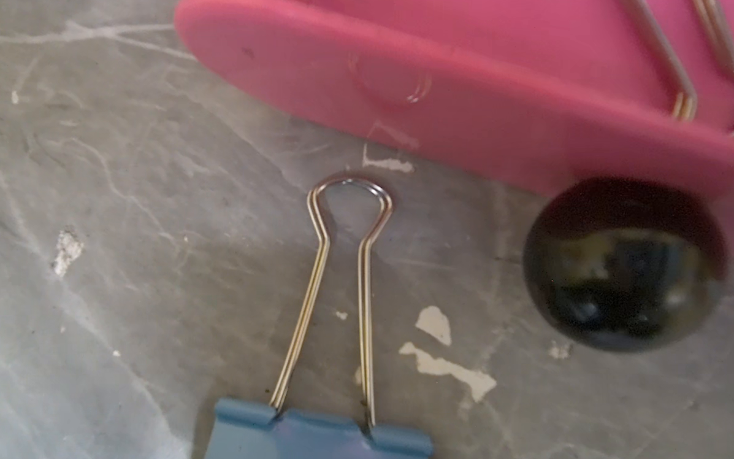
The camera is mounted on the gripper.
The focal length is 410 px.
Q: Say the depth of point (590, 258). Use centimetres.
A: 7.8 centimetres
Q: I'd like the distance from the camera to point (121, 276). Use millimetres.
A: 100 millimetres
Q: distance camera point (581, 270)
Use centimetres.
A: 7.9 centimetres
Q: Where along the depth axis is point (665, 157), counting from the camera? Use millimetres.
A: 68 millimetres
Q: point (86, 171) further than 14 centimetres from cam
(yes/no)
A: no
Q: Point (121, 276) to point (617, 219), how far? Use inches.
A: 4.3 inches
